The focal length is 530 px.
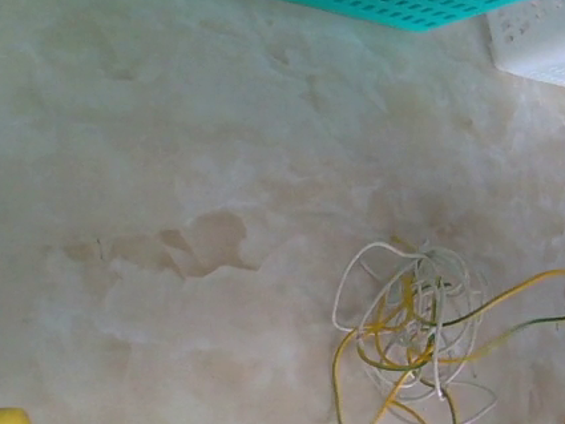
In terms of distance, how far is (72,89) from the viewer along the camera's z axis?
20.3cm

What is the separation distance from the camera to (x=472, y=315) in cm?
29.1

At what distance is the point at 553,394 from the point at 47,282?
316mm

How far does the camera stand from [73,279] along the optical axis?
18.4 cm

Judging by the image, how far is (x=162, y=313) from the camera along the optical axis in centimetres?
19.9

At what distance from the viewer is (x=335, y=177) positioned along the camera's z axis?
0.887ft

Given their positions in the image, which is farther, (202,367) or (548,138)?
(548,138)

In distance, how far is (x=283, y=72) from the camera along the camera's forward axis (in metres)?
0.269

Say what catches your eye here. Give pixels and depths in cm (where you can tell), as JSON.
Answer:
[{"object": "table", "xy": [75, 124], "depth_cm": 20.0}, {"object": "cables", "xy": [407, 336]}]

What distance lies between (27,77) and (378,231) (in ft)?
0.579

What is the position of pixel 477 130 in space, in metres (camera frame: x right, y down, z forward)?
(0.134, -0.055, 0.360)

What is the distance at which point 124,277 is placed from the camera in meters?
0.194

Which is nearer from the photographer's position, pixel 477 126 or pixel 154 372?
pixel 154 372

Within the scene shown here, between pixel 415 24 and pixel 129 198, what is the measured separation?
211mm

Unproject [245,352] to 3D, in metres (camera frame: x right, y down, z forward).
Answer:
(-0.015, 0.058, 0.214)

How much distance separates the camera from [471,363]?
293 millimetres

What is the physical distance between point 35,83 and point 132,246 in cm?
6.9

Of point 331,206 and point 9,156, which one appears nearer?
point 9,156
